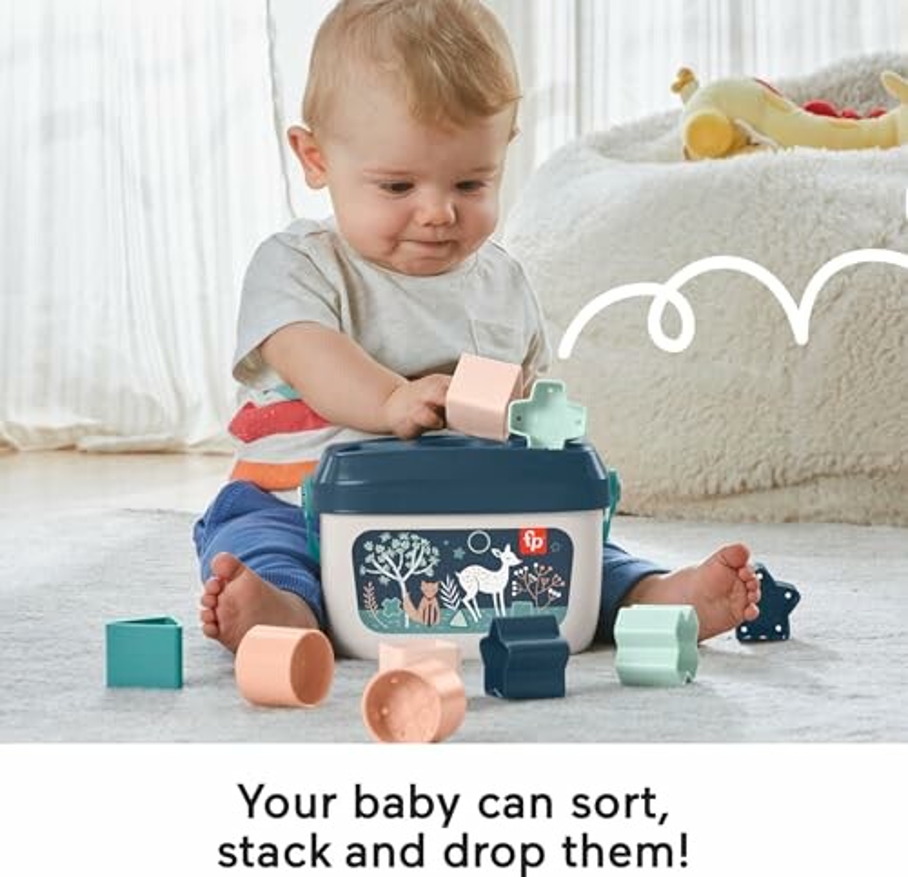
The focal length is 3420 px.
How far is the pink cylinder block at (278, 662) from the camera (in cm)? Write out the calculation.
Edge pixels: (234, 666), (334, 666)
True span ≈ 5.4 cm
Span in the image = 334 − 234 = 100 px
Depth = focal length × true span ÷ span in the image = 3420 × 5.4 ÷ 100 = 184.7 cm
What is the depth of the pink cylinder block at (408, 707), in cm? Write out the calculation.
Edge pixels: (362, 702), (466, 702)
True span ≈ 5.4 cm
Span in the image = 466 − 362 = 104 px
Depth = focal length × true span ÷ span in the image = 3420 × 5.4 ÷ 104 = 177.6 cm
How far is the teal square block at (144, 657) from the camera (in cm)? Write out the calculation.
Edge pixels: (105, 653), (182, 653)
True span ≈ 4.3 cm
Span in the image = 182 − 105 = 77 px
Depth = focal length × true span ÷ span in the image = 3420 × 4.3 ÷ 77 = 191.0 cm
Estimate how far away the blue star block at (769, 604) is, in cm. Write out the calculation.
Edge pixels: (763, 565), (740, 643)
True span ≈ 4.9 cm
Span in the image = √((763 − 740)² + (643 − 565)²) = 81 px
Depth = focal length × true span ÷ span in the image = 3420 × 4.9 ÷ 81 = 206.9 cm
